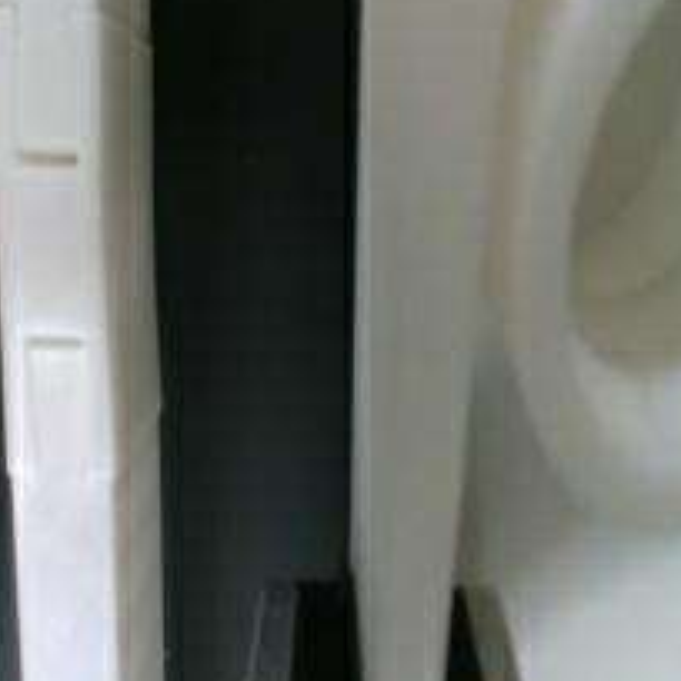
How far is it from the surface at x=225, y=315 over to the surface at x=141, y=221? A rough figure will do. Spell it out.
Two centimetres.
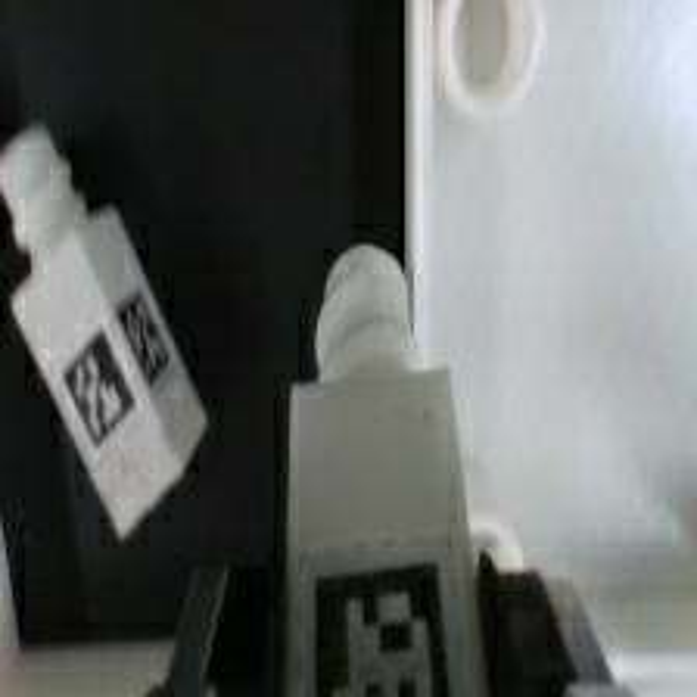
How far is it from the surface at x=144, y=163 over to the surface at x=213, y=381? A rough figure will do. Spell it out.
Six centimetres.
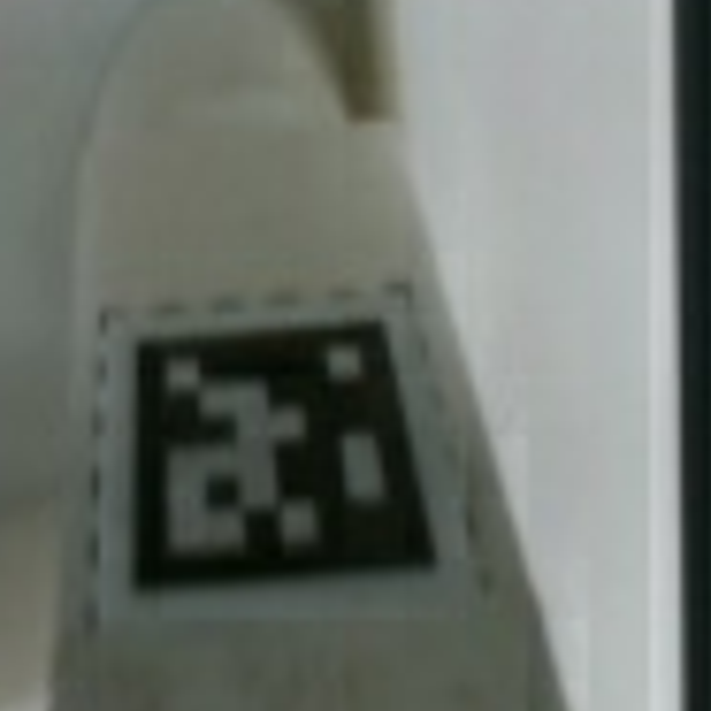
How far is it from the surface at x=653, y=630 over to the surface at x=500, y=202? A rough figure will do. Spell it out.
Four centimetres.
